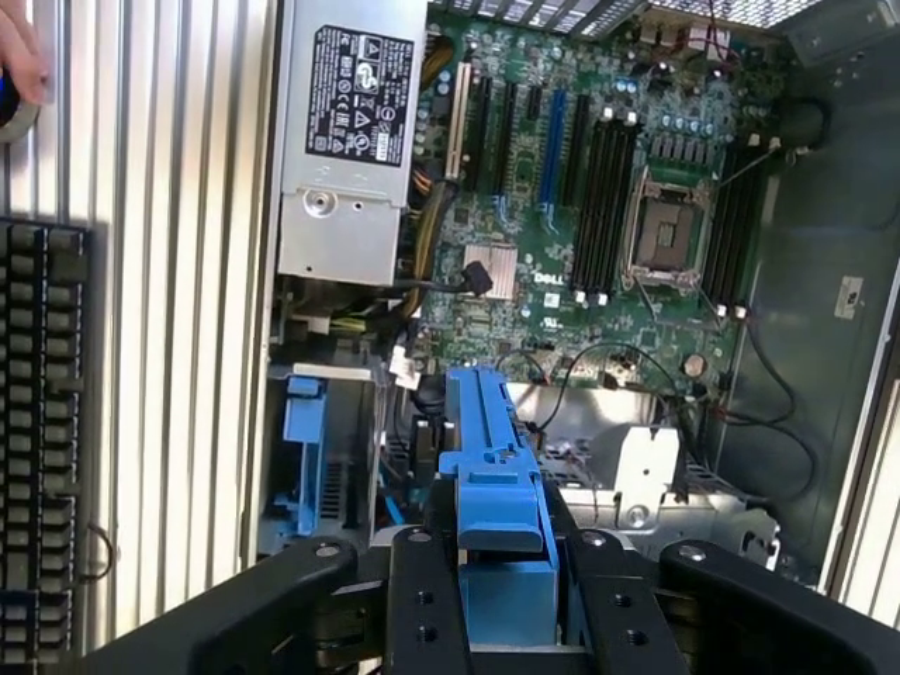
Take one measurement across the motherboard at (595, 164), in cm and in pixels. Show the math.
Real span ≈ 25.6 cm
Edges: (582, 347), (604, 41)
Span in pixels = √((604 − 582)² + (347 − 41)²) = 307 px
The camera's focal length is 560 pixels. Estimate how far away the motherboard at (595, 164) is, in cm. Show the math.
Depth = focal length × real span / span in pixels = 560 × 25.6 / 307 = 46.7 cm
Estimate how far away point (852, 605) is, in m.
0.395
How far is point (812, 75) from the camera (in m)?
0.453
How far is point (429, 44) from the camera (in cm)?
40.4
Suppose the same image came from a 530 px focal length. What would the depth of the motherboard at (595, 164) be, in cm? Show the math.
Depth = focal length × real span / span in pixels = 530 × 25.6 / 307 = 44.2 cm
